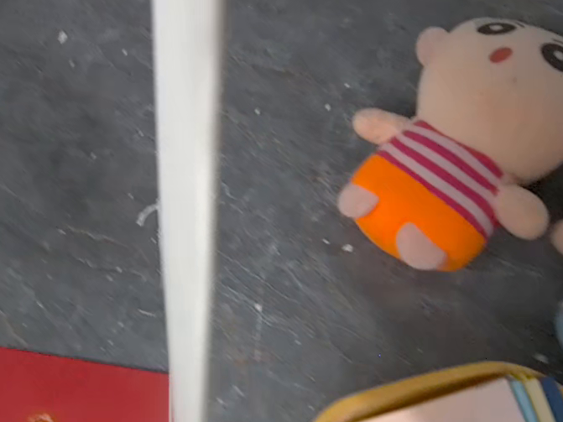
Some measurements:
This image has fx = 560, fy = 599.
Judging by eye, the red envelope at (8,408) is 0.400 meters from the camera.
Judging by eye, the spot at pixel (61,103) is 0.491 meters from the camera.
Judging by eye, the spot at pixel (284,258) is 0.430 meters from the camera.
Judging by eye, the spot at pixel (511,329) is 0.405 meters from the camera.
